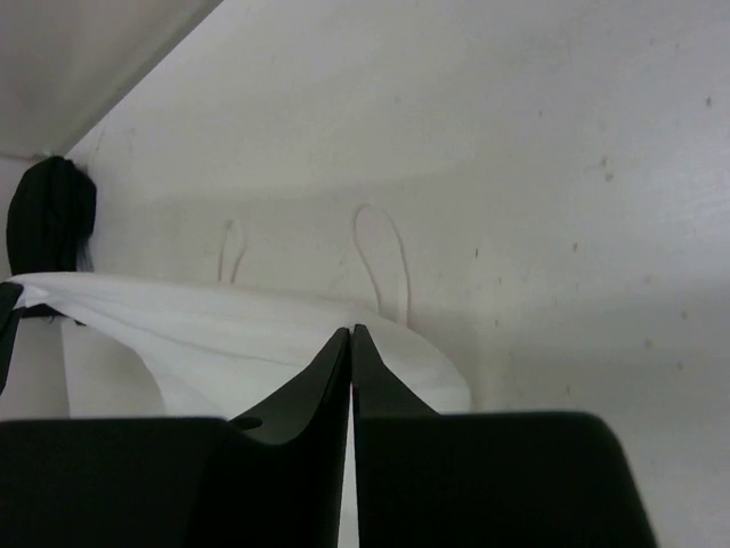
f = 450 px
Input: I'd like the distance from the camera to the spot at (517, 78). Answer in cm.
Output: 23.8 cm.
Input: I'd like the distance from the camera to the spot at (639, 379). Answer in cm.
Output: 20.8 cm.
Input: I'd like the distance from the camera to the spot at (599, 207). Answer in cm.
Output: 21.6 cm.
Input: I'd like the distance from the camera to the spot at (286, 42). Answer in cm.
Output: 34.9 cm.
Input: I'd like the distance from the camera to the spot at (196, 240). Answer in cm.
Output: 43.8 cm.
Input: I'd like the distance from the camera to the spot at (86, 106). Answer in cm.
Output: 59.1 cm.
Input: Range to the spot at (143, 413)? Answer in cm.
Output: 52.6 cm.
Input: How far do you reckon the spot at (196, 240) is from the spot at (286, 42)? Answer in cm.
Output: 20.1 cm.
